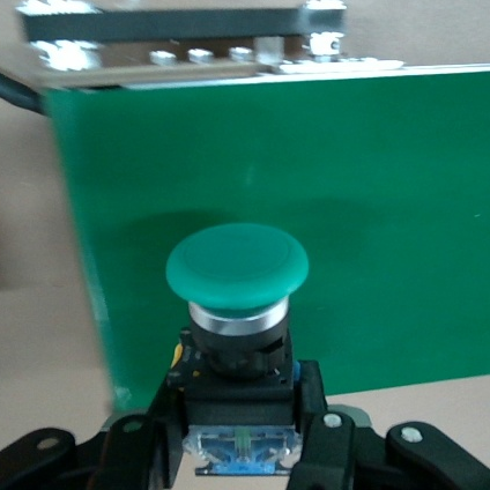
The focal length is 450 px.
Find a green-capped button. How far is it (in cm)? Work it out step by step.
Pixel: (237, 267)
Edge pixels: (166, 266), (307, 266)
Span in pixels = 307 - 166 = 141 px
Real span: about 4.1 cm
Distance = focal length * real span / span in pixels = 450 * 4.1 / 141 = 13.1 cm
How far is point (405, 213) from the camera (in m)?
0.188
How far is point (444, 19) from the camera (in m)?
0.230
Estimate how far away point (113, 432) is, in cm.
11.3
